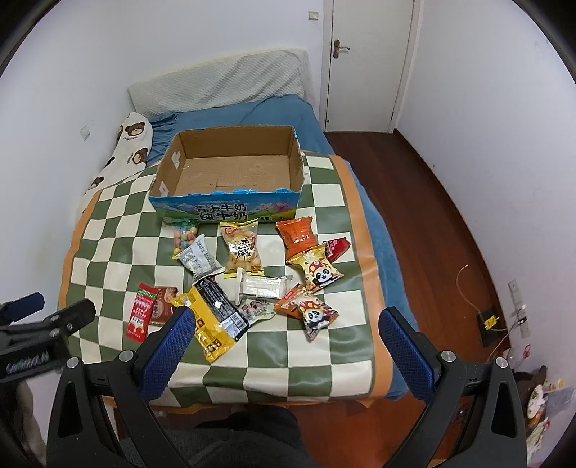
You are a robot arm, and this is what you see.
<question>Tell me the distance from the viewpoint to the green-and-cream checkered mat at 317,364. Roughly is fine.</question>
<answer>about 35 centimeters</answer>
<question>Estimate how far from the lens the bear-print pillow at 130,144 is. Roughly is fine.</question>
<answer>about 117 centimeters</answer>
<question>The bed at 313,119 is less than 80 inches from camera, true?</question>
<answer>yes</answer>
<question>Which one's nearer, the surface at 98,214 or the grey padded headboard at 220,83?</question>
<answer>the surface at 98,214</answer>
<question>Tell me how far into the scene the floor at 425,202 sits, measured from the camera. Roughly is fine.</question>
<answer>about 157 centimeters</answer>
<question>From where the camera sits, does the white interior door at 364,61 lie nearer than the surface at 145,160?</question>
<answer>no</answer>
